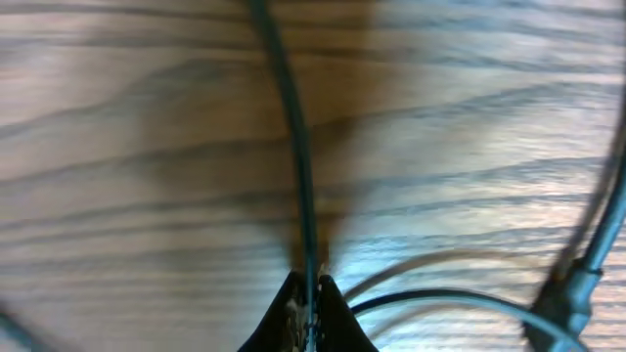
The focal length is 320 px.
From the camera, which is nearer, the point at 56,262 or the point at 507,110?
the point at 507,110

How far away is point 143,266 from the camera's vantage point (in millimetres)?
100

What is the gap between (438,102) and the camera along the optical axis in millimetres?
73

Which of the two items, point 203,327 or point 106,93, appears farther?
point 203,327

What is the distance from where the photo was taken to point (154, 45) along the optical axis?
70 millimetres

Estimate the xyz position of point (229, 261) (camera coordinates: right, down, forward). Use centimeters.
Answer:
(-2.6, 2.6, 9.7)

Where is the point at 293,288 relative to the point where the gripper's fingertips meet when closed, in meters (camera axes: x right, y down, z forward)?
(-0.004, -0.006, -0.016)

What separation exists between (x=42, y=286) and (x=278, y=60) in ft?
0.365

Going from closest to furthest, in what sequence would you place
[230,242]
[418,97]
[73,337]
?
[418,97]
[230,242]
[73,337]

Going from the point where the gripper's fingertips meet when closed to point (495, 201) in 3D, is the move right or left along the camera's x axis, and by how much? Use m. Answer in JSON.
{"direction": "right", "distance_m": 0.049}

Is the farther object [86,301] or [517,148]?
[86,301]

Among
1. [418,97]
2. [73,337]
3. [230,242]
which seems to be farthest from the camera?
[73,337]

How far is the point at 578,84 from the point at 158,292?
5.11 inches

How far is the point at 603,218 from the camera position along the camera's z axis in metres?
0.084

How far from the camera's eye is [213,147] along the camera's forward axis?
80mm

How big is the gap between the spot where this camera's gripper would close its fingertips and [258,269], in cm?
1.7

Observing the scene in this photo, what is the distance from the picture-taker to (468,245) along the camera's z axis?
90 mm

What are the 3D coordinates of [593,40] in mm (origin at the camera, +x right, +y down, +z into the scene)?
(58, -28, 65)

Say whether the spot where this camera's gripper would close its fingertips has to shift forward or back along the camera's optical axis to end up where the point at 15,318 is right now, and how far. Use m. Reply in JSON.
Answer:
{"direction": "forward", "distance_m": 0.020}

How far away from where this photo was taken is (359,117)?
2.95 inches

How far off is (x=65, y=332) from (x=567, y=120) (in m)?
0.174

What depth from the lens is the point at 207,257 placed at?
97 mm

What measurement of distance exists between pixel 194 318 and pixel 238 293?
0.021 meters

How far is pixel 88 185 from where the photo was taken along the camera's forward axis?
87mm

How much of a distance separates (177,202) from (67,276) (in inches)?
2.08

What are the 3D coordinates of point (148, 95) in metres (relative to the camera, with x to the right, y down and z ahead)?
(-0.039, -0.019, 0.075)
